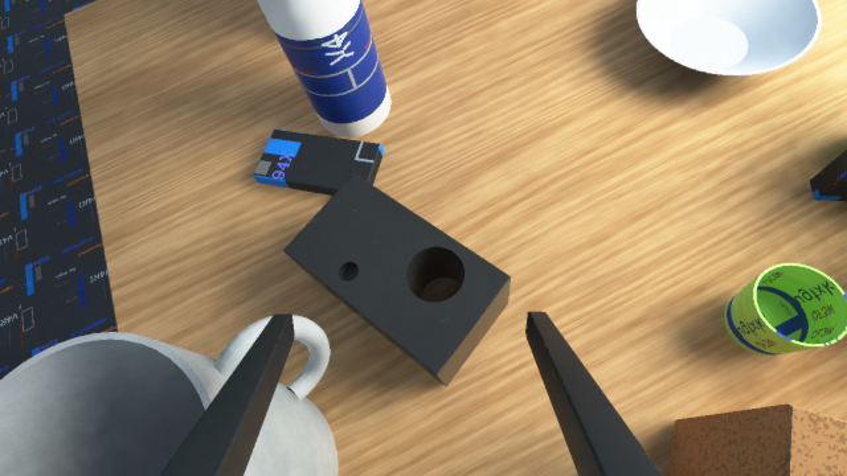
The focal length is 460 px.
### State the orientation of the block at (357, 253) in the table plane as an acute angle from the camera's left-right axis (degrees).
39 deg

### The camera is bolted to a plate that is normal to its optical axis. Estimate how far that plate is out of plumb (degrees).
64 deg

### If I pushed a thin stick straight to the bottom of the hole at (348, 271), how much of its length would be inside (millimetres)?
6 mm

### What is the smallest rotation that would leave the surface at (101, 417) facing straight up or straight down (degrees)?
89 deg

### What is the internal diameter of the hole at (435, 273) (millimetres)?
29 mm

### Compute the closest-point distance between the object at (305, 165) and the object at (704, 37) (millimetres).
179 mm

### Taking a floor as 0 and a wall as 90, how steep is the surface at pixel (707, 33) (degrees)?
0 deg

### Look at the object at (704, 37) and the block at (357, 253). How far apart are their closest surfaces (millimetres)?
175 mm

